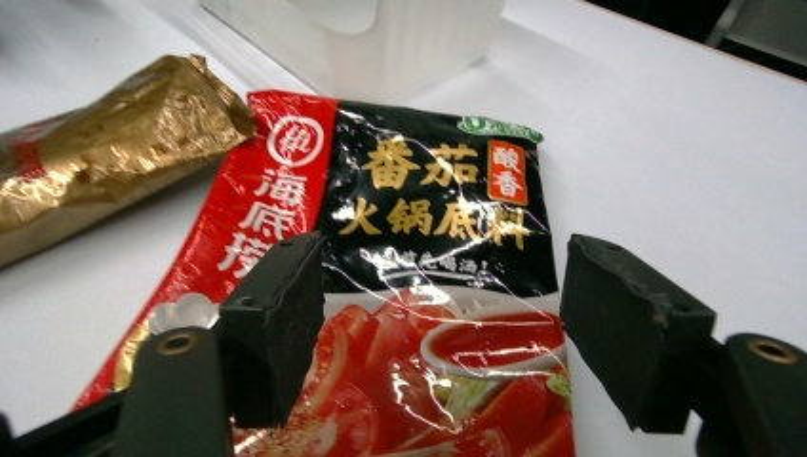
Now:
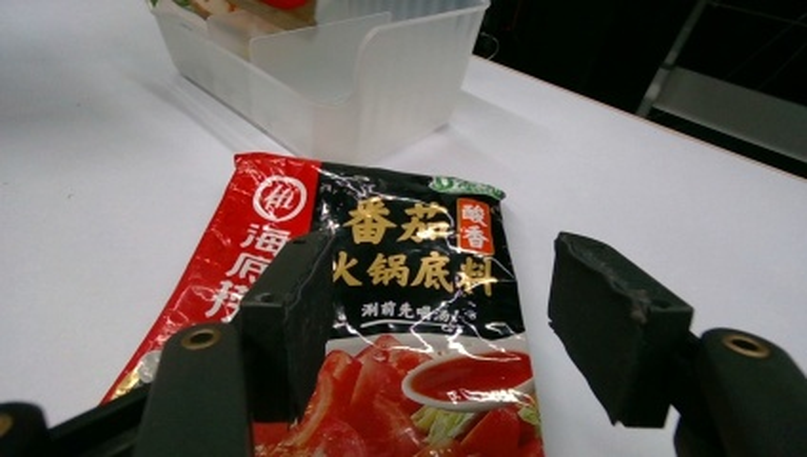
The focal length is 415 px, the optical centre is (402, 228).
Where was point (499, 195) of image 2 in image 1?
[536, 137]
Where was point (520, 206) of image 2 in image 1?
[561, 150]
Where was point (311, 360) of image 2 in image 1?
on the gripper
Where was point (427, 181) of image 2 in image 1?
[455, 121]
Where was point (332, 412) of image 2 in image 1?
[345, 375]
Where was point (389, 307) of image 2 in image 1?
[409, 258]
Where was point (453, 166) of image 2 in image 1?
[488, 104]
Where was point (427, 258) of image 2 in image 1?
[453, 204]
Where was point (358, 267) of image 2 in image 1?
[378, 214]
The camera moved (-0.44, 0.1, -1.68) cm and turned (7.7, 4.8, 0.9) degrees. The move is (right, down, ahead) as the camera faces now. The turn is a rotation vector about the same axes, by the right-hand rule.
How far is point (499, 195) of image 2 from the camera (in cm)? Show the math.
In image 1: (536, 137)
Lens distortion: small
Without the rotation = (536, 137) rotated by (-7.7, -4.8, -0.9) degrees = (495, 194)
Shift in x = 495 - 499 = -4 px, too small to triangulate
Estimated depth ~ 22.3 cm
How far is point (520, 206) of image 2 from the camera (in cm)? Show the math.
In image 1: (561, 150)
Lens distortion: small
Without the rotation = (561, 150) rotated by (-7.7, -4.8, -0.9) degrees = (519, 206)
Shift in x = 519 - 520 = -1 px, too small to triangulate
Estimated depth ~ 26.4 cm
